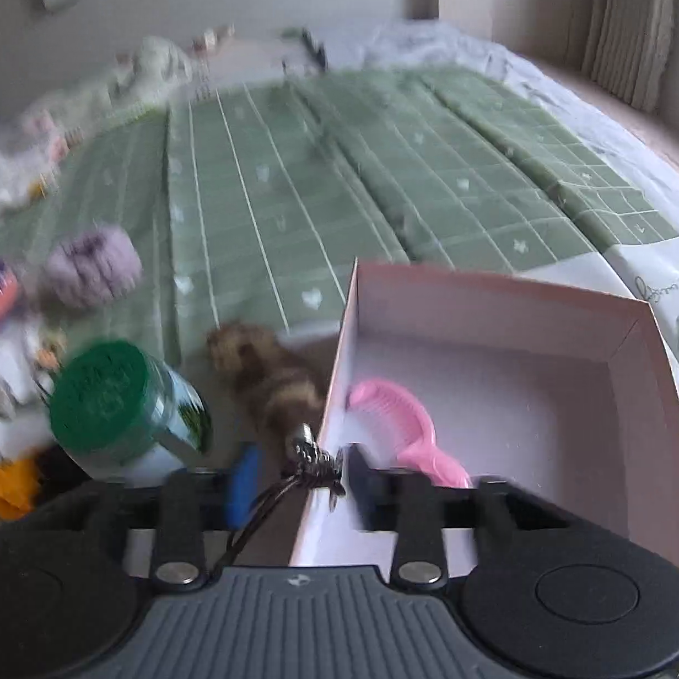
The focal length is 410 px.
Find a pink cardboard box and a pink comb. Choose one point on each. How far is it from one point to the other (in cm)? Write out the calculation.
Pink cardboard box: at (645, 380), depth ≈ 18.1 cm
Pink comb: at (408, 424), depth ≈ 22.6 cm
Gap across the image ≈ 14.8 cm
Depth gap = 22.6 - 18.1 = 4.5 cm
Distance = sqrt(gap across the image^2 + depth gap^2) = sqrt(14.8^2 + 4.5^2) = 15.5 cm
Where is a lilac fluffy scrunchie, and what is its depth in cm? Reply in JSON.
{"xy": [93, 264], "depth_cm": 28.2}
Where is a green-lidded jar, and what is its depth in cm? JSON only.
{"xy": [116, 402], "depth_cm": 17.7}
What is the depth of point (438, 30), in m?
0.797
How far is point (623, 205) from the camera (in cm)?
33.0
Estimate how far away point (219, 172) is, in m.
0.409
